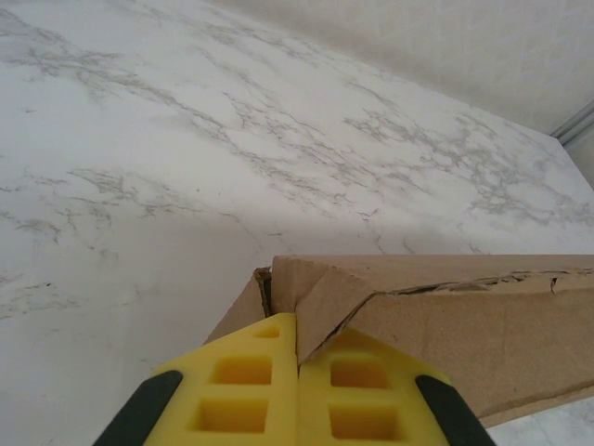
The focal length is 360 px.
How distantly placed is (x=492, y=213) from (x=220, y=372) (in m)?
0.499

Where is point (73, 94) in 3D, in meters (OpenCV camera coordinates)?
(-0.192, -0.110, 0.311)

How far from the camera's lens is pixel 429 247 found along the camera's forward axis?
389mm

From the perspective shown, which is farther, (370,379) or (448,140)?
(448,140)

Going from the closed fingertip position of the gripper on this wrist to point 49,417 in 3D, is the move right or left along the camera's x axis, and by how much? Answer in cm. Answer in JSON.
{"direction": "left", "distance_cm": 12.9}

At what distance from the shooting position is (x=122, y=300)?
0.768ft

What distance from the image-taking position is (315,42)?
573 mm

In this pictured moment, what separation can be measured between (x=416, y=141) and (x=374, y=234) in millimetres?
209

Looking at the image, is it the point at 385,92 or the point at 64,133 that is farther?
the point at 385,92

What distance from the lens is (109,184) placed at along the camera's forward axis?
0.277 m

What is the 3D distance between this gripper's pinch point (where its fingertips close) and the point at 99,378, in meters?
0.169

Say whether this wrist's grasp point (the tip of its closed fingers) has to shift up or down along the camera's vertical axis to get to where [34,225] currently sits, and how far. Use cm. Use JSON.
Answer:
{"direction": "up", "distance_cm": 2.7}

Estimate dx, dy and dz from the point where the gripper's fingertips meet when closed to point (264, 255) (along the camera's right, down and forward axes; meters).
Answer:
(-0.027, -0.002, 0.203)

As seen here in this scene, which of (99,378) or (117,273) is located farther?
(117,273)

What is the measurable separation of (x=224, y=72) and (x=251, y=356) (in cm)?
40.4

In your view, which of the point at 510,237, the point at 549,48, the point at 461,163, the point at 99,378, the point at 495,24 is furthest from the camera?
the point at 549,48

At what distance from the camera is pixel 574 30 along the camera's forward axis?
60.2 centimetres

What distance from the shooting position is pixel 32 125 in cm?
27.8

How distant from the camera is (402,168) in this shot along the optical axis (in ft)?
1.493

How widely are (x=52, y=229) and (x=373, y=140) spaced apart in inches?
14.17

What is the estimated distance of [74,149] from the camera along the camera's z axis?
11.08 inches

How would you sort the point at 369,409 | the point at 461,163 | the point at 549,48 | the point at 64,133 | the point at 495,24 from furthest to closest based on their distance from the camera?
the point at 549,48, the point at 495,24, the point at 461,163, the point at 64,133, the point at 369,409

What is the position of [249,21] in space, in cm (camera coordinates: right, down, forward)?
(-6.5, -28.0, 50.6)

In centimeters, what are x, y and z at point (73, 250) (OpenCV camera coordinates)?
(-14.7, 1.9, 23.9)

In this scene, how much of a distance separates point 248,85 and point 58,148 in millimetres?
217

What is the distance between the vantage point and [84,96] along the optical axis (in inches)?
12.41

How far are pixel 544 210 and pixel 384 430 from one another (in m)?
0.615
